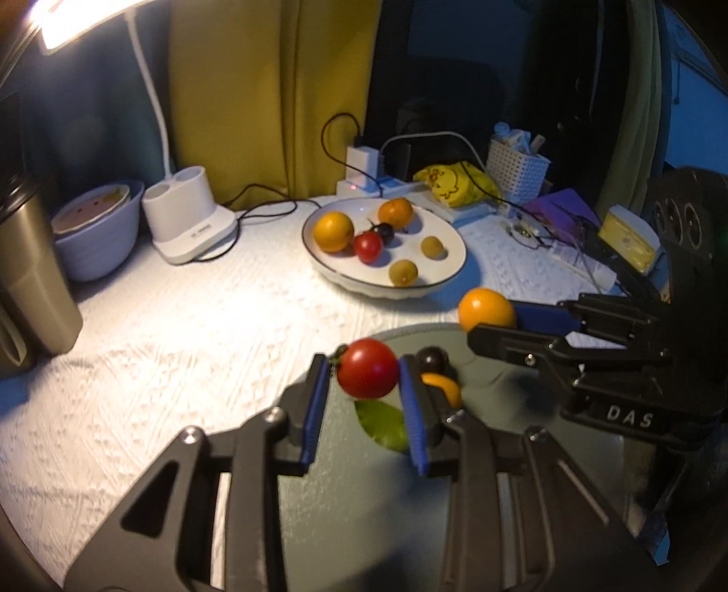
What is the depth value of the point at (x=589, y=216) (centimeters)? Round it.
Close to 41 centimeters.
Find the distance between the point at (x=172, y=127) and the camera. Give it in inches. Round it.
About 9 inches.
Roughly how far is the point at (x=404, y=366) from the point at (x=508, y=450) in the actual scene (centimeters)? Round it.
My estimate is 6 centimeters.
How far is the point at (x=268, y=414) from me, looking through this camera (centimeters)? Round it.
Its depth is about 8 centimeters.
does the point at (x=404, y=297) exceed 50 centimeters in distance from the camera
No
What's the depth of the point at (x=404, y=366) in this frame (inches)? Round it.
It's about 4 inches away.
